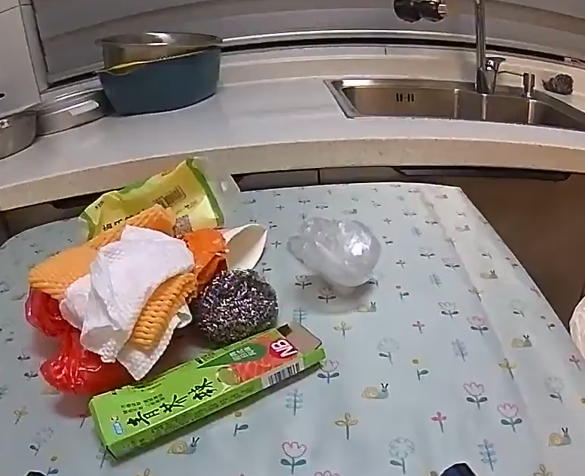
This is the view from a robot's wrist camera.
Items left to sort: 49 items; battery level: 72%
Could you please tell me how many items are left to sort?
There are 49 items left to sort.
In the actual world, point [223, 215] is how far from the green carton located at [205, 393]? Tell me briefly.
About 8.6 inches, straight-line.
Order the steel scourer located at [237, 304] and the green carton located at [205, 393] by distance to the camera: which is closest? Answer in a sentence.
That would be the green carton.
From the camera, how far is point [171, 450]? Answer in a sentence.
It's roughly 10.7 inches from the lens.
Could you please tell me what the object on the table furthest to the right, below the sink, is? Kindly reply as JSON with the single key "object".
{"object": "crumpled clear plastic bag"}
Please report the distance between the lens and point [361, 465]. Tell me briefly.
10.0 inches from the camera.
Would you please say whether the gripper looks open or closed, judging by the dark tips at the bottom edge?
It appears open.
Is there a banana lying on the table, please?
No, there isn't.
